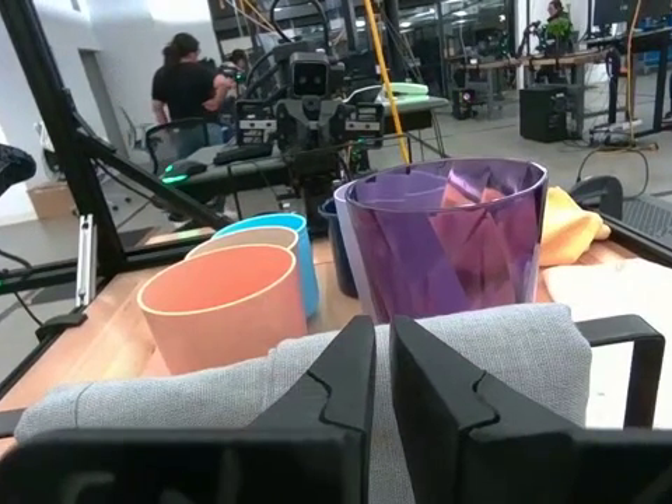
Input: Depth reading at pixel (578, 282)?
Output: 44.3 cm
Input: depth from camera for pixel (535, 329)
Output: 11.7 cm
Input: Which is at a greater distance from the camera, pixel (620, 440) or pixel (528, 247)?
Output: Pixel (528, 247)
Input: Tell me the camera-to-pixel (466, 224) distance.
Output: 17.1 cm
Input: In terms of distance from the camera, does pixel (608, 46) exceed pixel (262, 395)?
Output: Yep
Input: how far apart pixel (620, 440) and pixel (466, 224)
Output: 14.0 cm
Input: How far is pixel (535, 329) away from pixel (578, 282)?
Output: 37.5 cm
